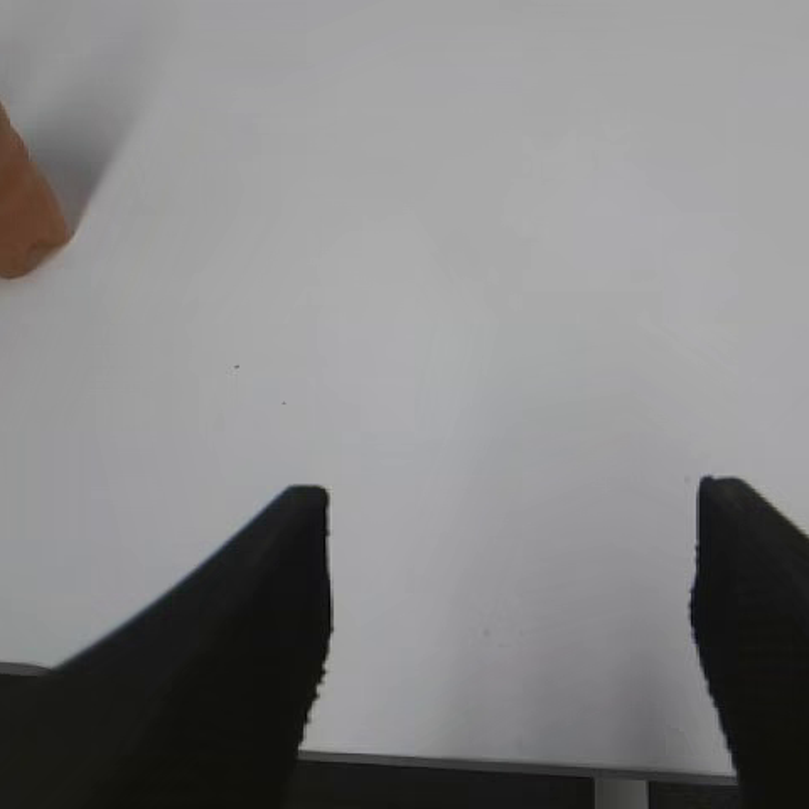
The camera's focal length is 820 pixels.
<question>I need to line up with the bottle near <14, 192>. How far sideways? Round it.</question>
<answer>0.23 metres to the left.</answer>
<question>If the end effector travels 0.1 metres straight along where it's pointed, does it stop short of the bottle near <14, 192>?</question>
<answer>Yes.</answer>
